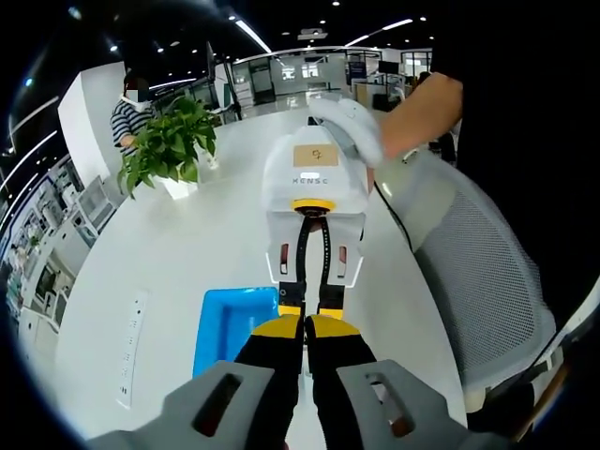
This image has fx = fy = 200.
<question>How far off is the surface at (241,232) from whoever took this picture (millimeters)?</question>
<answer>443</answer>
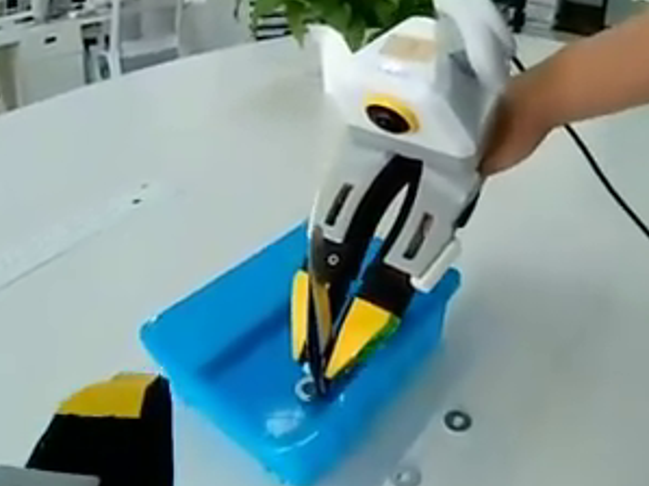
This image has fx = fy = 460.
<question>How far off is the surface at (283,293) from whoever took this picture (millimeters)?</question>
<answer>334</answer>
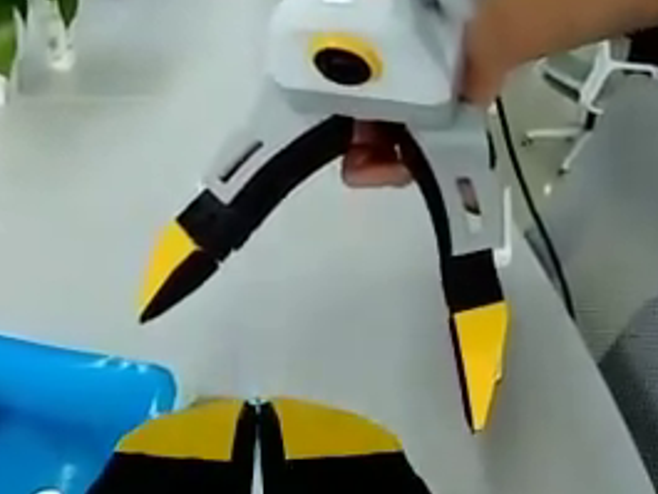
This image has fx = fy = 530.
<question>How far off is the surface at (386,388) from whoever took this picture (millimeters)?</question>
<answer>282</answer>
